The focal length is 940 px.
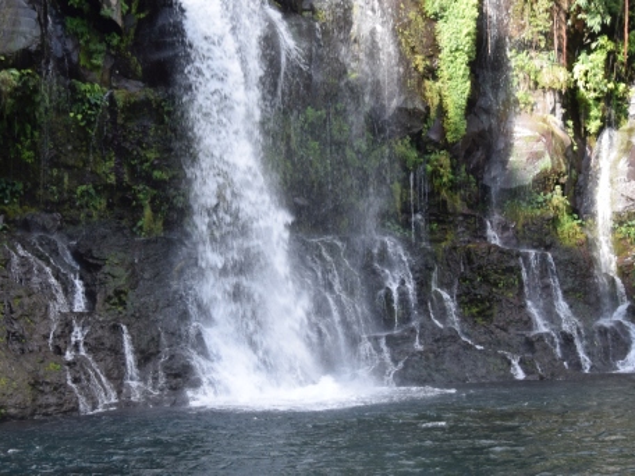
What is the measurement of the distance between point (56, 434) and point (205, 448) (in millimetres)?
1921

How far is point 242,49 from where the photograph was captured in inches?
691

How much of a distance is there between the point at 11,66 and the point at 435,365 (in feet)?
27.0

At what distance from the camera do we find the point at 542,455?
8711 mm

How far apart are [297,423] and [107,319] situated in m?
4.35

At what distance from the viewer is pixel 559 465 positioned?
8.26 metres

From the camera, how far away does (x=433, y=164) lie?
63.3 ft

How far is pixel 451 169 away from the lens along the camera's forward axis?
19.6m

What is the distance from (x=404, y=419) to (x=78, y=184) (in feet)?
25.8

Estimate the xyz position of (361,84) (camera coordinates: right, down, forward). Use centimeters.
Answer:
(89, -311, 1902)

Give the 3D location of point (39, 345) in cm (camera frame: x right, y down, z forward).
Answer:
(-379, 147, 1275)

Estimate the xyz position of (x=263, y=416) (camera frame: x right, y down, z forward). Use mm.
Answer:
(-645, 2147, 11256)

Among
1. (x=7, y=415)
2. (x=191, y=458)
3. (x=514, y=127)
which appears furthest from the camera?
(x=514, y=127)

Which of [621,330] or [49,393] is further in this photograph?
[621,330]

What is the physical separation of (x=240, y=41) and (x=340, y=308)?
5385 mm

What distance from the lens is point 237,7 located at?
1776cm

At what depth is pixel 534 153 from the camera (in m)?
19.9

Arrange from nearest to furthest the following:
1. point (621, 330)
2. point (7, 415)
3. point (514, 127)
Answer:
1. point (7, 415)
2. point (621, 330)
3. point (514, 127)

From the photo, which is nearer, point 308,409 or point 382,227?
point 308,409

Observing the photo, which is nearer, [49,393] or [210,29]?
[49,393]

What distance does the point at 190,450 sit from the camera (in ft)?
30.3

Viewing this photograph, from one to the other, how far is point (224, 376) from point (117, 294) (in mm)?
2156

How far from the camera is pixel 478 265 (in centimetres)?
1768
